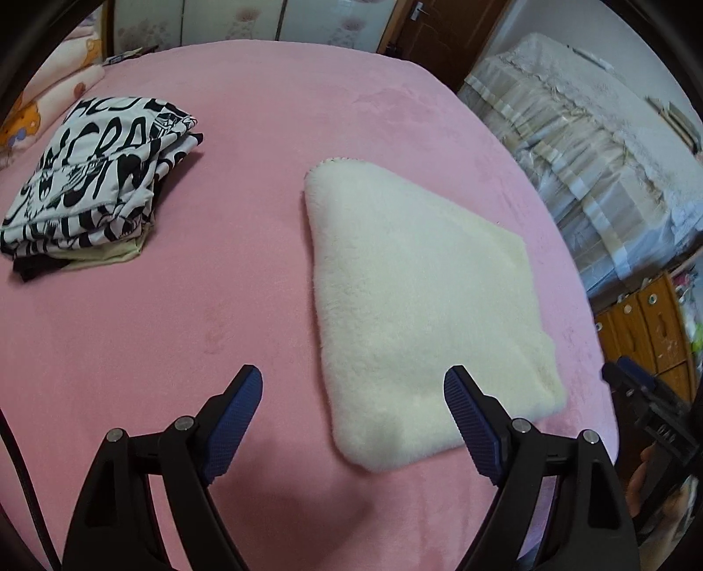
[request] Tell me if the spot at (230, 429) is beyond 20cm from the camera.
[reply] no
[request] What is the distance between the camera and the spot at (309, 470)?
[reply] 19.0cm
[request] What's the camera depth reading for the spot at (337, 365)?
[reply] 20.7cm
